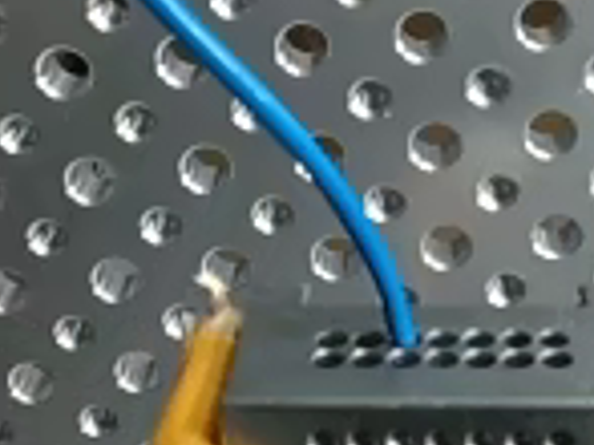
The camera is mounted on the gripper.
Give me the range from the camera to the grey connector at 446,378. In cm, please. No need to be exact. 11 cm
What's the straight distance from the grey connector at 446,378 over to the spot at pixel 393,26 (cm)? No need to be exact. 10 cm
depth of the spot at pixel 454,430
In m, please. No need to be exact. 0.11 m
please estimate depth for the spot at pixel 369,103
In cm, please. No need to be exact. 21 cm
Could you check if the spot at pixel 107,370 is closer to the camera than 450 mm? yes
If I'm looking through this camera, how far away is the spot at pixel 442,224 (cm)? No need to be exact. 22 cm
